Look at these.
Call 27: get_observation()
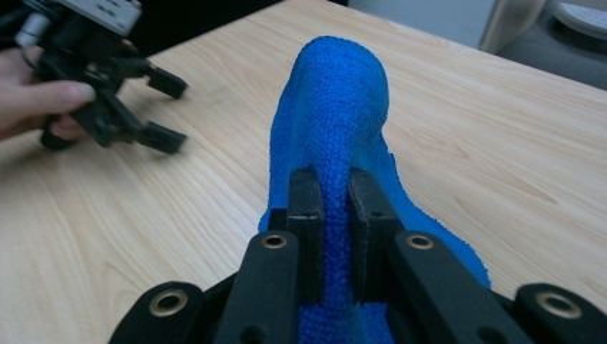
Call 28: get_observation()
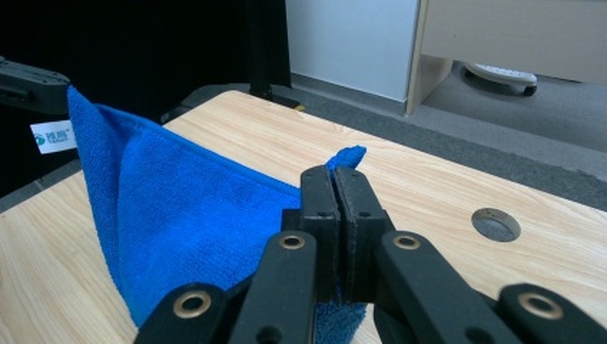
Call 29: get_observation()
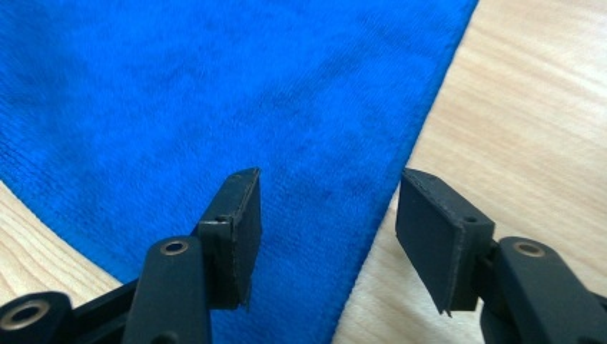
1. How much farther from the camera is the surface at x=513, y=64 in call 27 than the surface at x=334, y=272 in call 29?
26.5 cm
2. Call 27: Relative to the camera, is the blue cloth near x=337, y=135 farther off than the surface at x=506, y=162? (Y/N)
N
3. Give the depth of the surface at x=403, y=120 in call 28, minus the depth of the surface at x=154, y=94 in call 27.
118.9 cm
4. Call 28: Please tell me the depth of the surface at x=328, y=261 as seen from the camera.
8.0 cm
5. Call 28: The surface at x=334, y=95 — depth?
182.9 cm
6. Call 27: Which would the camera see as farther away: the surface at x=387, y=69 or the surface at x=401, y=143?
the surface at x=387, y=69
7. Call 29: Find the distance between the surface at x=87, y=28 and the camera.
16.3 cm
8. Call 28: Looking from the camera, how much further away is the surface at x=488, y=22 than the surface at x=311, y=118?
62.7 cm
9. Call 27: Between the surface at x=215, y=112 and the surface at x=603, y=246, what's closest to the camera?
the surface at x=603, y=246
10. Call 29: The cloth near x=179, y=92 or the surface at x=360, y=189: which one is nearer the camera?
the surface at x=360, y=189
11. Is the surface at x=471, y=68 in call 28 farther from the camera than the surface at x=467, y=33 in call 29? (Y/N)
Y
